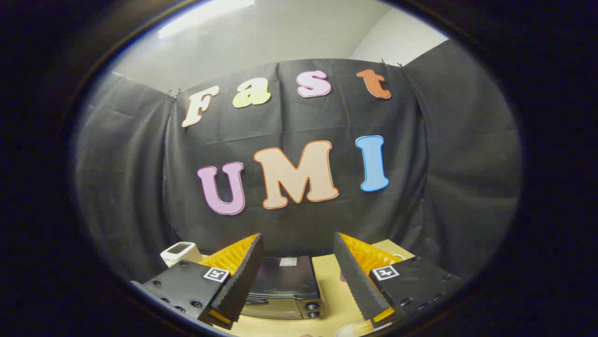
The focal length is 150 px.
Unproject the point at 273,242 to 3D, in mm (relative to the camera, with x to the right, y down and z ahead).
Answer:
(-155, 410, 731)

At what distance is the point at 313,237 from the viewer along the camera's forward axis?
0.732 meters

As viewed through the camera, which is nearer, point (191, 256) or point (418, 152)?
point (191, 256)

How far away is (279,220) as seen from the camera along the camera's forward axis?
0.733 meters

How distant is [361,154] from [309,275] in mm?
659

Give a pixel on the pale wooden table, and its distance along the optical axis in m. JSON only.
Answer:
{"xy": [331, 281], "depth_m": 0.470}

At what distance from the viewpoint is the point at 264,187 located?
2.414 ft

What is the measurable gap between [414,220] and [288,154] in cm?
92.3

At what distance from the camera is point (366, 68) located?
2.548 ft

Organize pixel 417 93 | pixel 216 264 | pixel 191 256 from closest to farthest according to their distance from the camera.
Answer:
pixel 216 264 → pixel 191 256 → pixel 417 93

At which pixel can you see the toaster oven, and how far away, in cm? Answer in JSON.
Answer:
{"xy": [286, 286], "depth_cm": 27.4}

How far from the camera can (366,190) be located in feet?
2.417

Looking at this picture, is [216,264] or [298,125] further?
[298,125]

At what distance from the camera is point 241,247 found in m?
0.106

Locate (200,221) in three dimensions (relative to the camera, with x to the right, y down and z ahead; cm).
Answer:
(-61.1, 32.2, 72.8)

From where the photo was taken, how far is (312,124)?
2.453ft

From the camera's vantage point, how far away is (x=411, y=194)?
74.9 centimetres

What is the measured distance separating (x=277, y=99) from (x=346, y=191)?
2.236ft

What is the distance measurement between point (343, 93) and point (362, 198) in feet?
2.268
